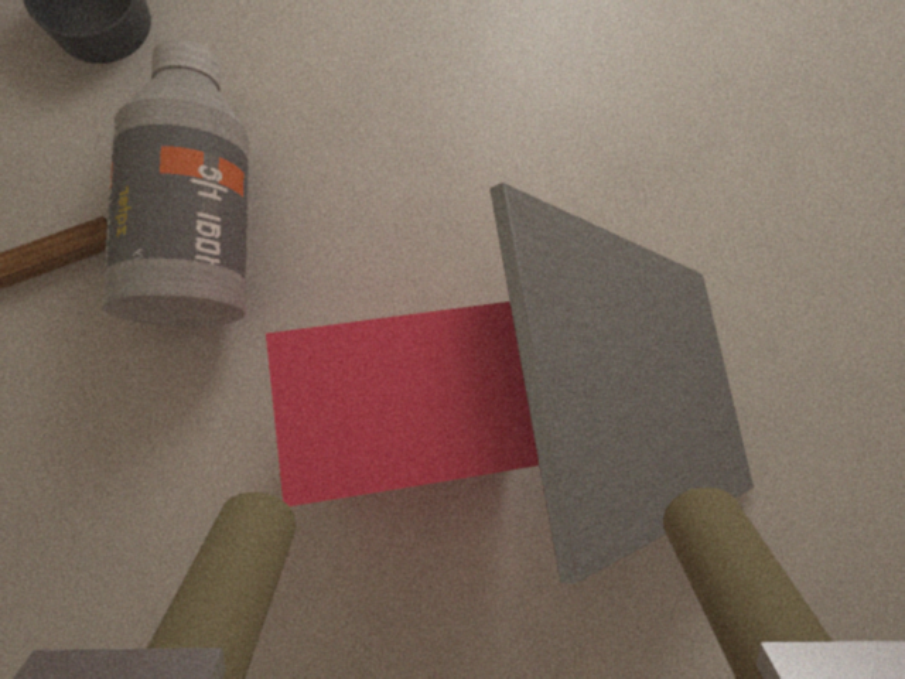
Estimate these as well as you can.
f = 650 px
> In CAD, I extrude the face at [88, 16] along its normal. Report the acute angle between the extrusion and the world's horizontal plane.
90°
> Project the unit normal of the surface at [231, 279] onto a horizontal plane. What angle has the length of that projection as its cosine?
23°
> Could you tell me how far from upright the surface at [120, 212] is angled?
55°
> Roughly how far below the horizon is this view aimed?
77°
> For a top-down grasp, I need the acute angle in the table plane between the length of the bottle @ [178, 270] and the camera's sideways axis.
88°
